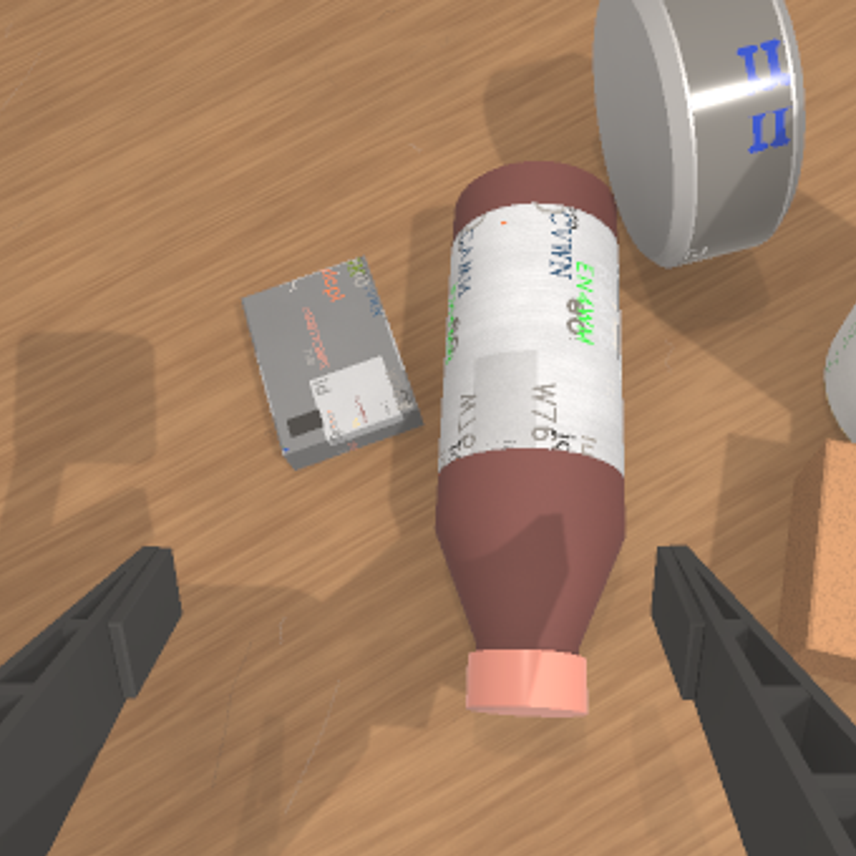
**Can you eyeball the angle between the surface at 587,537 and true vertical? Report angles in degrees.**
44

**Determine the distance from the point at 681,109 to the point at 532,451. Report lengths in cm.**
9

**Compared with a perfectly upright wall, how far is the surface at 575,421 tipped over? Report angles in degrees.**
62

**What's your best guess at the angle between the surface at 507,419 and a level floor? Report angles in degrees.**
12

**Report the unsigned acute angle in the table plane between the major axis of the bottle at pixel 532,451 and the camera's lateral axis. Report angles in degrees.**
86

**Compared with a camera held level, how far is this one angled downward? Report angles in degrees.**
65

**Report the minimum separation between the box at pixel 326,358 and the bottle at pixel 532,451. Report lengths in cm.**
1

